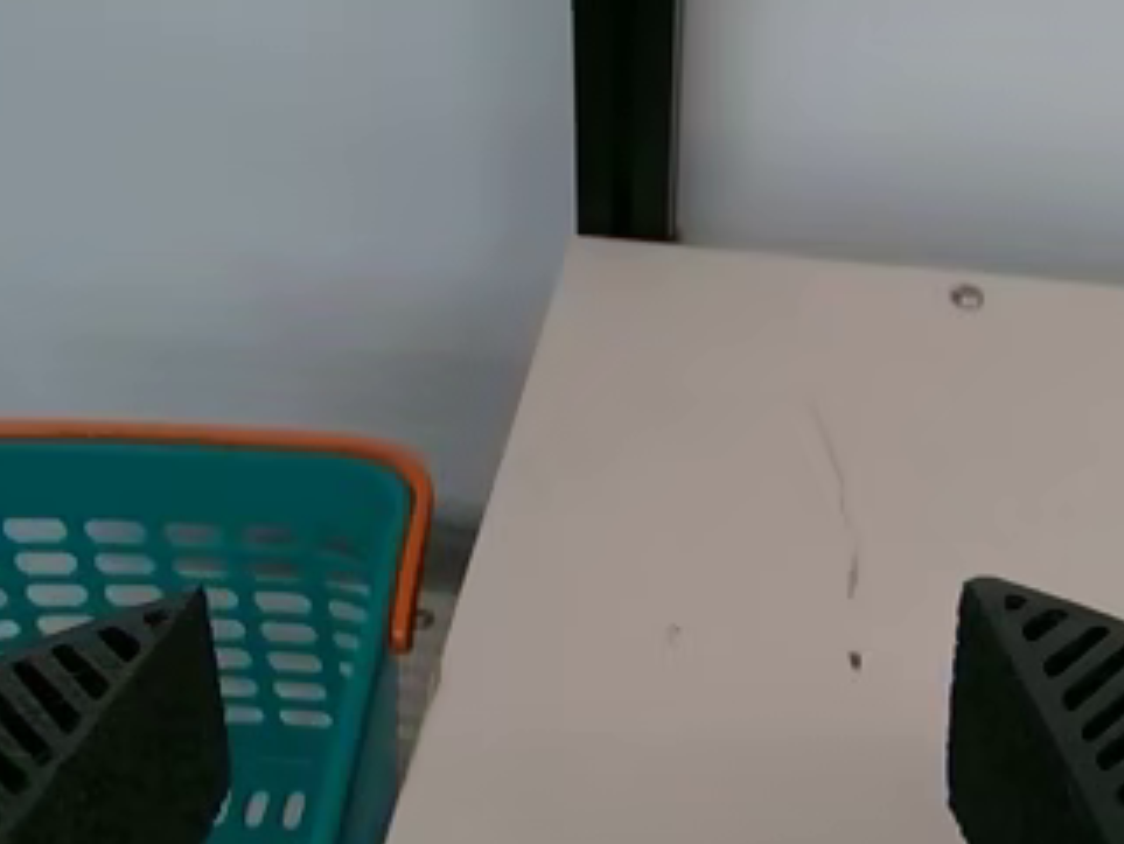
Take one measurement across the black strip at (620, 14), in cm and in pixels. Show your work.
Real span ≈ 3.9 cm
Opposite edges: (576, 14), (677, 14)
Span in the image = 677 − 576 = 101 px
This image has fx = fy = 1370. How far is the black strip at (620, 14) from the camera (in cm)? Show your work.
Depth = focal length × real span ÷ span in the image = 1370 × 3.9 ÷ 101 = 52.9 cm
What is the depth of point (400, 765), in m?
0.473
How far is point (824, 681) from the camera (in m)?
0.427
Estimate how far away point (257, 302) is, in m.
0.689
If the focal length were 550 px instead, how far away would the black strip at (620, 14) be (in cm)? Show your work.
Depth = focal length × real span ÷ span in the image = 550 × 3.9 ÷ 101 = 21.2 cm
